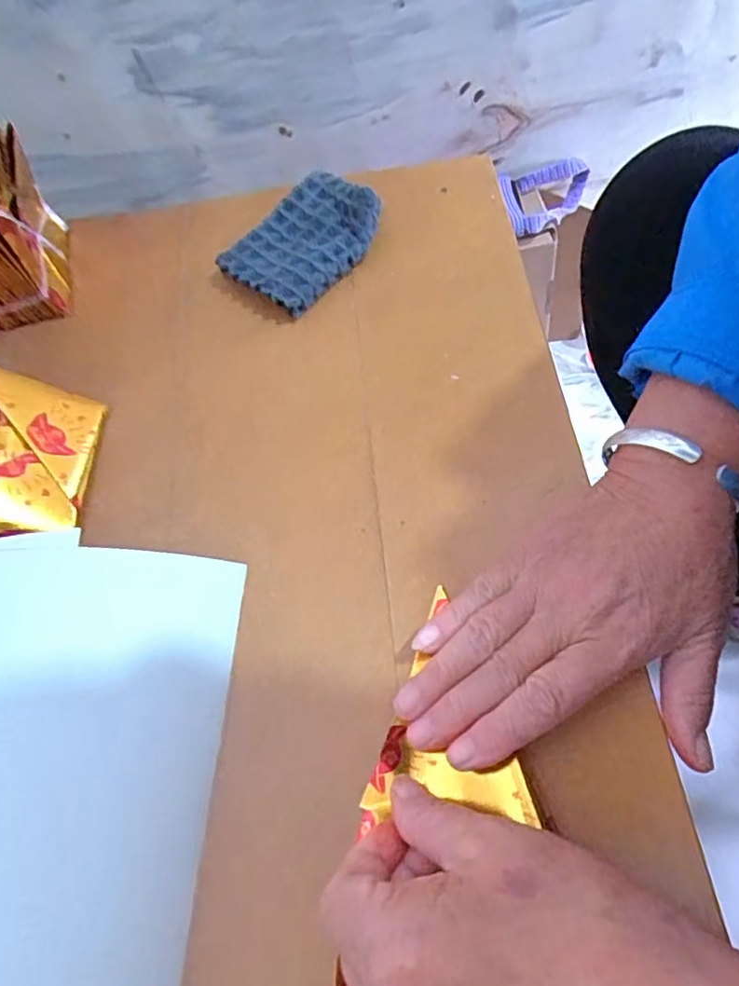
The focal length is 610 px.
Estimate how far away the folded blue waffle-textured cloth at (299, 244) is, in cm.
41.0
